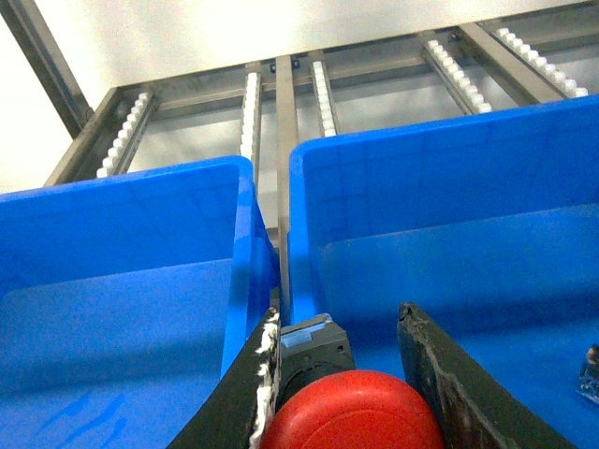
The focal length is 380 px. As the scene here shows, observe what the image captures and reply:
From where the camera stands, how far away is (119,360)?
43.9cm

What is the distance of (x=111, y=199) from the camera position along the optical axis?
42.3 cm

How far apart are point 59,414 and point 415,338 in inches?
18.43

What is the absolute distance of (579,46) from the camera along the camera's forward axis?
943 millimetres

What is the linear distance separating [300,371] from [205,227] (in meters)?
0.390

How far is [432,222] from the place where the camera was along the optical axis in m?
0.485

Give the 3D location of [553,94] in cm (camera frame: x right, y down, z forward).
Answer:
(43.6, -24.8, 66.6)

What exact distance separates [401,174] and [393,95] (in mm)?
661

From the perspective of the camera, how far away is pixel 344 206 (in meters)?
0.453

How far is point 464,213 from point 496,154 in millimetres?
91

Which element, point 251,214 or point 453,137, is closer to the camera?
point 251,214

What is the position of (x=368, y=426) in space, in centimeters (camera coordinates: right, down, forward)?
(1.0, 3.4, 6.5)

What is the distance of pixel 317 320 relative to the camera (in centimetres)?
11.0

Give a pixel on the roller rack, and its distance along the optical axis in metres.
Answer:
[248,104], 0.851 metres

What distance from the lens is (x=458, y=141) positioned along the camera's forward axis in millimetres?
396

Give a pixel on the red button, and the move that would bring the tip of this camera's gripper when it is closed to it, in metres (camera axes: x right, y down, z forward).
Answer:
(351, 415), offset (-0.001, 0.009, -0.034)

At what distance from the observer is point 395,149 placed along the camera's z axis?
1.308ft

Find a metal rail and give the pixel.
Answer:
(285, 159)

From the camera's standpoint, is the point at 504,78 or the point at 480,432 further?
the point at 504,78

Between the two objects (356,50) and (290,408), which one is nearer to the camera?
(290,408)
